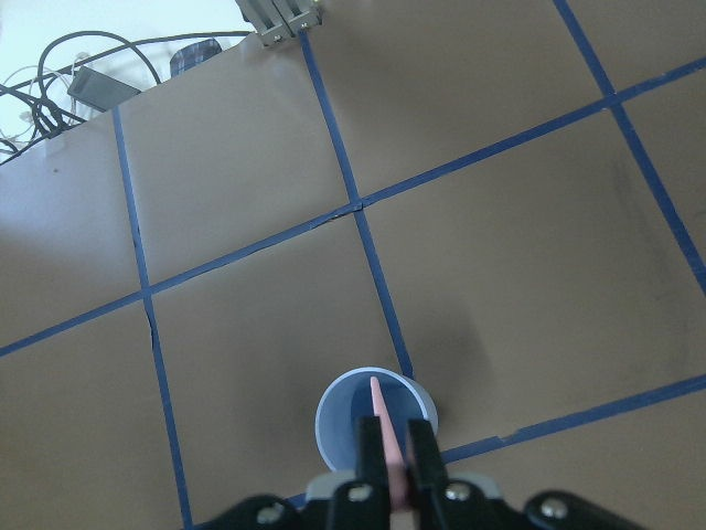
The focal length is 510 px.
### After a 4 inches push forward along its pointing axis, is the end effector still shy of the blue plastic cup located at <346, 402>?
Yes

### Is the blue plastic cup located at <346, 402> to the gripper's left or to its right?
Left

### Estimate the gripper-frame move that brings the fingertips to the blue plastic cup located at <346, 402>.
Left: 0.8 inches, then down: 2.6 inches, then forward: 8.8 inches

